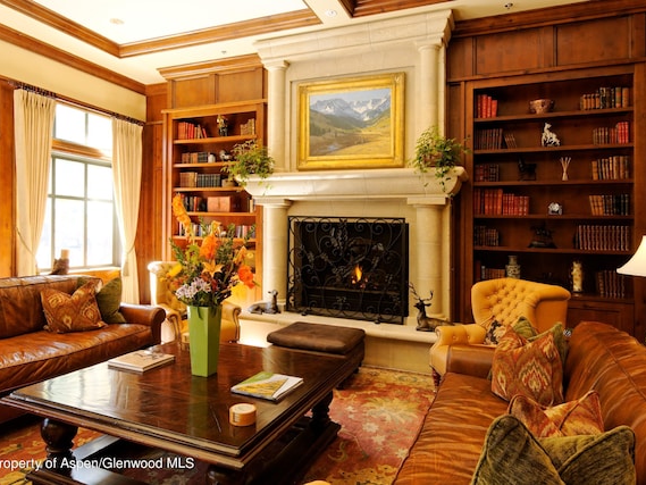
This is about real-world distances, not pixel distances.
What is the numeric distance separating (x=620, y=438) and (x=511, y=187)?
3.84 metres

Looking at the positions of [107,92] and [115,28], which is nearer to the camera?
[115,28]

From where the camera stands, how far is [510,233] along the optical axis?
4536 mm

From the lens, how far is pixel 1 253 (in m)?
4.40

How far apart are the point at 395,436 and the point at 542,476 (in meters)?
1.90

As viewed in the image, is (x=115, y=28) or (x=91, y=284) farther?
(x=115, y=28)

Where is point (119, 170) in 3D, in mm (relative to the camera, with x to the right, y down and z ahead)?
(-2613, -919, 5694)

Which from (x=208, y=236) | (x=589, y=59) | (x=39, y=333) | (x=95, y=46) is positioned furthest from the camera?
(x=95, y=46)

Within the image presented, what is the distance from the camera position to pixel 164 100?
19.9 ft

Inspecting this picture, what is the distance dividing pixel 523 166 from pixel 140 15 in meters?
3.98

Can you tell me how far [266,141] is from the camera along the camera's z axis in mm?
5172

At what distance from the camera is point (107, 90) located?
5.62 meters

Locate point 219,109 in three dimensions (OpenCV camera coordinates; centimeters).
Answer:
(-124, -160, 537)

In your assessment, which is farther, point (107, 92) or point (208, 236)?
point (107, 92)

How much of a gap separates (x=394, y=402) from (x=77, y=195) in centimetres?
460

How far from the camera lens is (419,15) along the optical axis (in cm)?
417

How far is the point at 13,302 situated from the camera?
10.6 feet

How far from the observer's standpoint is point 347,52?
4633 mm

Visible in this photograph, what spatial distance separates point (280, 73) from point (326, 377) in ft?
12.0

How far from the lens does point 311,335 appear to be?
3.62 metres

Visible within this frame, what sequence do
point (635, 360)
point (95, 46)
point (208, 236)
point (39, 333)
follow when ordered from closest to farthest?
point (635, 360) < point (208, 236) < point (39, 333) < point (95, 46)

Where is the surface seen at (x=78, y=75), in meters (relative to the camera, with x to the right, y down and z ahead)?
(-2.90, -1.98, 5.25)

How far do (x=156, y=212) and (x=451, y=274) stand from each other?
4014 millimetres
